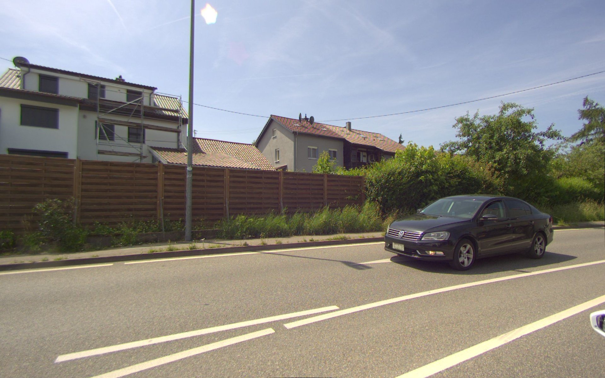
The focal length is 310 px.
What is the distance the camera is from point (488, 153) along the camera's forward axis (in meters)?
16.3

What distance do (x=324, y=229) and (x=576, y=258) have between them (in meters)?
6.40

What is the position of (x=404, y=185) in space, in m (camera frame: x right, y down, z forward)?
(4.00, -0.23, 12.50)

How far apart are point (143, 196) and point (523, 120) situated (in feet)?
63.7

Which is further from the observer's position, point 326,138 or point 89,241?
point 326,138

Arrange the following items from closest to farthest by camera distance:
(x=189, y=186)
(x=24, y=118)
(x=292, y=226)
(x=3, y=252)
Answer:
(x=3, y=252)
(x=189, y=186)
(x=292, y=226)
(x=24, y=118)

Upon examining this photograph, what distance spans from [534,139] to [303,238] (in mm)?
14498

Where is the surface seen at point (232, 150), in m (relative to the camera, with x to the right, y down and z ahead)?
(-6.31, -3.42, 27.02)

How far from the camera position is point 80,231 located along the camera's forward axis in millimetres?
7405

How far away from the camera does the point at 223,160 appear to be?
20.7 m

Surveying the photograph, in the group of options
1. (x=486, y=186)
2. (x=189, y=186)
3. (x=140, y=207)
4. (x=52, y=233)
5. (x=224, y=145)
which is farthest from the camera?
(x=224, y=145)

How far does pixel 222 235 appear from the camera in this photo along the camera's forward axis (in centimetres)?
904

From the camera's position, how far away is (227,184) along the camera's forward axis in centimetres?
963

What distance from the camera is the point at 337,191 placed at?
11978 millimetres

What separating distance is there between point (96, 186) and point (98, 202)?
0.41 meters

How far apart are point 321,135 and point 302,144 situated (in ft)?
8.33

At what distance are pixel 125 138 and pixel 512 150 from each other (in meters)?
24.5

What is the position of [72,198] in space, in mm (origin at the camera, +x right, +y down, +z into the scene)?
(-5669, 181, 7555)

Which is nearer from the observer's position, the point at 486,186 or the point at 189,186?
the point at 189,186

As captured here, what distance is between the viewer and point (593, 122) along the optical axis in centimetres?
3114

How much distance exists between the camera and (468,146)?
17.6m

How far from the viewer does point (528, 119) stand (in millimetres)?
18170

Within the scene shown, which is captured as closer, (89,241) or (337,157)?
(89,241)
